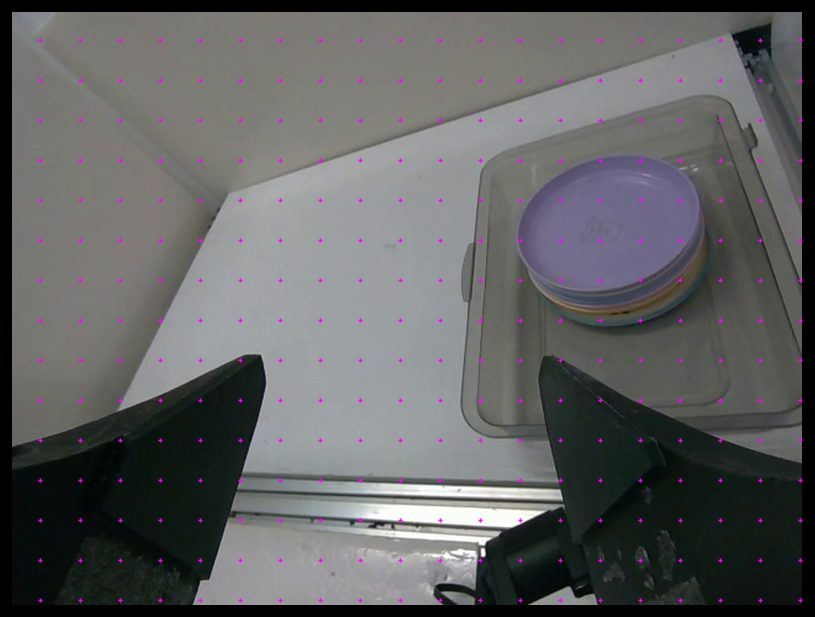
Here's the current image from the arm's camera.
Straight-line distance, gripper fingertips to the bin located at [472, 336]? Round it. about 16 in
